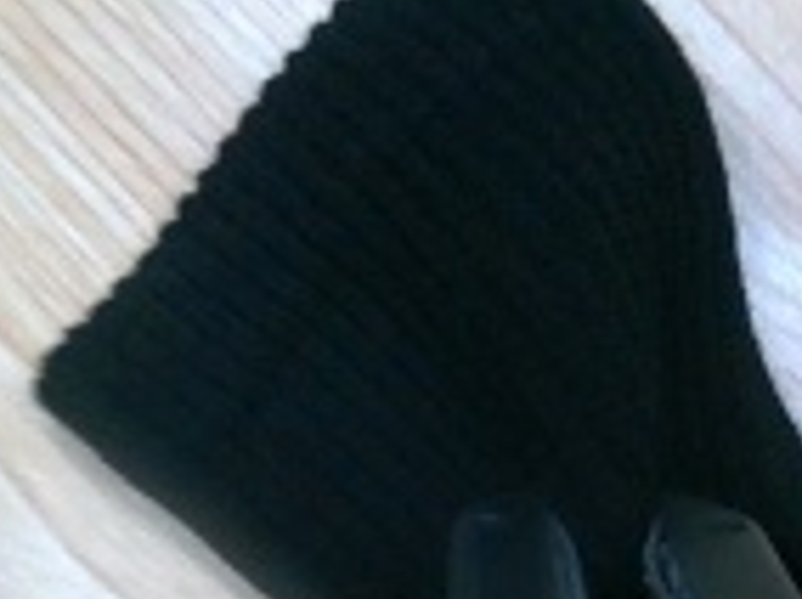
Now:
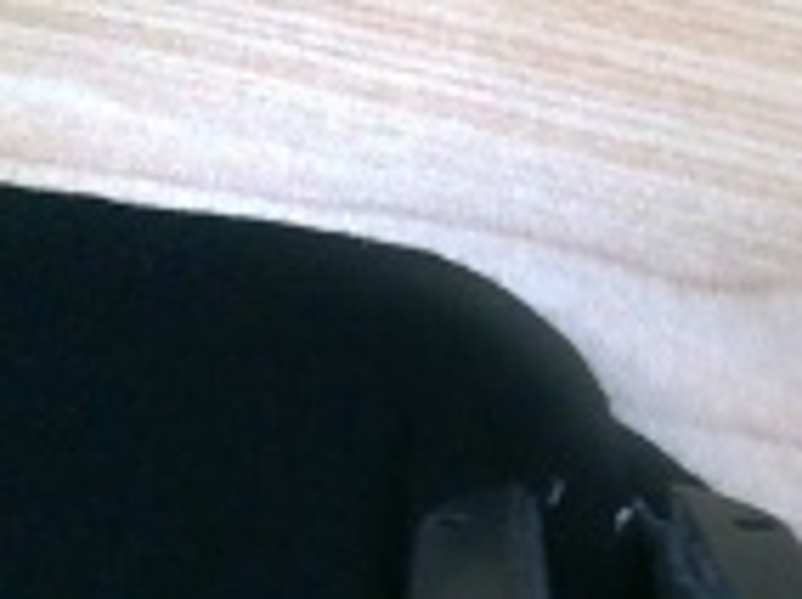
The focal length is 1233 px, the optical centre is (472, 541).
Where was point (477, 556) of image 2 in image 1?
on the gripper
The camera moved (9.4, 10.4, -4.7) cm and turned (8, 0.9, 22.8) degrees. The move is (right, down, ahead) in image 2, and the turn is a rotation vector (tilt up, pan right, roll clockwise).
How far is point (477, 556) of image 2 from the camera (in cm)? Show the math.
In image 1: it moves with the camera, so can't triangulate
Estimated depth: about 8.9 cm
